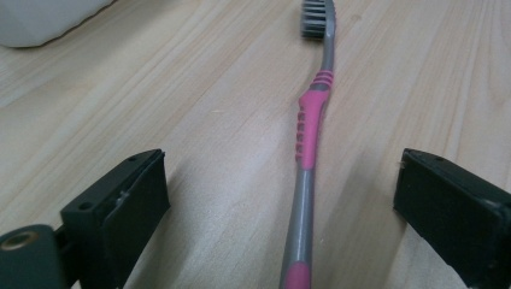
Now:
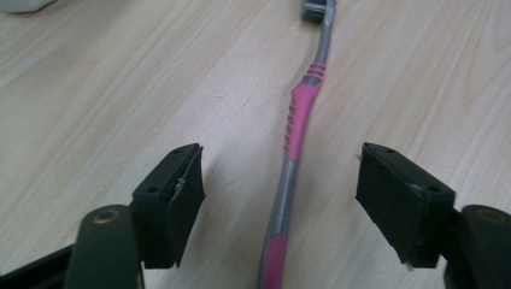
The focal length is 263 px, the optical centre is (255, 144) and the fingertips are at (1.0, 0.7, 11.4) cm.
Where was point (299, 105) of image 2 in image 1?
[309, 110]
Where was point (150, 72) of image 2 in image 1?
[146, 93]
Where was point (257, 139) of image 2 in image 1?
[264, 153]
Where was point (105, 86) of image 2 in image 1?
[98, 108]
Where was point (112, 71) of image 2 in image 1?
[107, 94]
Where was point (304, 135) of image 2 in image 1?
[318, 143]
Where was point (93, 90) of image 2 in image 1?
[85, 113]
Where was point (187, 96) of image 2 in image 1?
[185, 114]
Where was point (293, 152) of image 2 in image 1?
[308, 160]
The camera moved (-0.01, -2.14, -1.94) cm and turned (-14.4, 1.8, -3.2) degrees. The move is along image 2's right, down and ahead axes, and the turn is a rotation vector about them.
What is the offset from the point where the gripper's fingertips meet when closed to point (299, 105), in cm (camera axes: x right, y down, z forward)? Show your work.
In image 1: (309, 110)
Lens distortion: small
Without the rotation = (309, 110) rotated by (14.4, -1.8, 3.2) degrees = (308, 43)
Parallax in y = 43 - 105 = -62 px
Pixels from centre = 43 - 144 = -101 px
Depth = (focal length · move down - pixels from centre · move ahead) / parallax = (263 · (-2.14) - (-101) · (-1.94)) / (-62) = (-562.82 - 195.94) / (-62) = -758.76 / (-62) = 12.2 cm
Right of the camera = (x - centre x) · depth / focal length = (299 - 255) · 12.2 / 263 = 2.0 cm
Down from the camera = (y - centre y) · depth / focal length = (105 - 144) · 12.2 / 263 = -1.8 cm
From the fingertips = (right, down, depth) - fingertips = (2.0, -1.8, 12.2) - (1.0, 0.7, 11.4) = (1.0, -2.5, 0.8) cm
Would closing now pinch that exact spot? no
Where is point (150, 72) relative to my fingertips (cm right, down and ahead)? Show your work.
In image 1: (146, 93)
Lens distortion: small
Without the rotation = (146, 93) rotated by (14.4, -1.8, 3.2) degrees = (131, 11)
Parallax in y = 11 - 72 = -61 px
Pixels from centre = 11 - 144 = -133 px
Depth = (focal length · move down - pixels from centre · move ahead) / parallax = (263 · (-2.14) - (-133) · (-1.94)) / (-61) = (-562.82 - 258.02) / (-61) = -820.84 / (-61) = 13.5 cm
Right of the camera = (x - centre x) · depth / focal length = (150 - 255) · 13.5 / 263 = -5.4 cm
Down from the camera = (y - centre y) · depth / focal length = (72 - 144) · 13.5 / 263 = -3.7 cm
From the fingertips = (right, down, depth) - fingertips = (-5.4, -3.7, 13.5) - (1.0, 0.7, 11.4) = (-6.4, -4.4, 2.1) cm
Would closing now pinch that exact spot? no
